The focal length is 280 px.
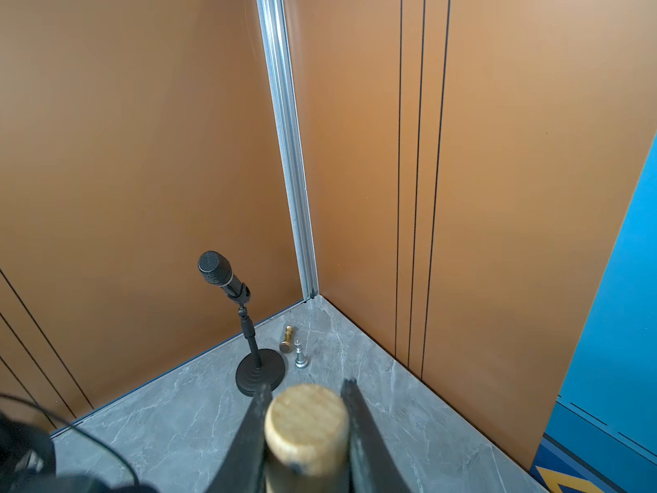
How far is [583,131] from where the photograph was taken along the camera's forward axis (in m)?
0.287

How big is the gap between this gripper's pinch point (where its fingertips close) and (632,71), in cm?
35.8

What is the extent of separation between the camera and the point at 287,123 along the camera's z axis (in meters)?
0.679

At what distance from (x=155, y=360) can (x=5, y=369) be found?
27.1cm

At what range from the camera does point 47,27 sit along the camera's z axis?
0.409m

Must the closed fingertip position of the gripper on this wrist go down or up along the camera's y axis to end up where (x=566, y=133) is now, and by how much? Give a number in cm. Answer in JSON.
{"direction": "up", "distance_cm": 15.6}

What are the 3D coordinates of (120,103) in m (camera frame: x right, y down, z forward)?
(-0.397, -0.255, 0.494)

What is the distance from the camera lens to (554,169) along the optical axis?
1.032ft

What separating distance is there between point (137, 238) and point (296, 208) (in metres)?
0.393

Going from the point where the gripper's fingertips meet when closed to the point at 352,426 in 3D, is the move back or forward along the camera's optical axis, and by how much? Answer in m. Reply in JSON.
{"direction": "back", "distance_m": 0.025}

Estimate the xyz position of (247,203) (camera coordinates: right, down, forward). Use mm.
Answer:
(-213, -106, 706)

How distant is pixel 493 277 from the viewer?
414 millimetres

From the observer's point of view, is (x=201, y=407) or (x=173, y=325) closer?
(x=201, y=407)

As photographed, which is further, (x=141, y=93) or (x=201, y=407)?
(x=201, y=407)

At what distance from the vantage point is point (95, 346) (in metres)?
0.597

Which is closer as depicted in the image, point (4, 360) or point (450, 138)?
point (450, 138)

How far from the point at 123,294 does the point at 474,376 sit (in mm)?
732

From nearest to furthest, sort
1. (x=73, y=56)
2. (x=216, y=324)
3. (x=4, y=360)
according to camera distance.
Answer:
(x=73, y=56), (x=4, y=360), (x=216, y=324)

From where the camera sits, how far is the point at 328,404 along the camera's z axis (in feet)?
0.244

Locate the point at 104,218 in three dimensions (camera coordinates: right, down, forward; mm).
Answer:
(-462, -54, 534)

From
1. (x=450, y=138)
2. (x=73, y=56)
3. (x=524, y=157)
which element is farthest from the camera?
(x=73, y=56)

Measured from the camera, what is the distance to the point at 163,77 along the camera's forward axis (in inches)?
20.48

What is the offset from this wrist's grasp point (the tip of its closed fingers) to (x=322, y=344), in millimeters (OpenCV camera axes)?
(-11, 180, 606)

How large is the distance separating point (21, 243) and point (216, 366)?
1.476 feet

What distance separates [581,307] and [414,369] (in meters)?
0.360

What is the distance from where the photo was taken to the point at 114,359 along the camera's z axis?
0.630 metres

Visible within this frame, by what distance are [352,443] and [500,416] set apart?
547mm
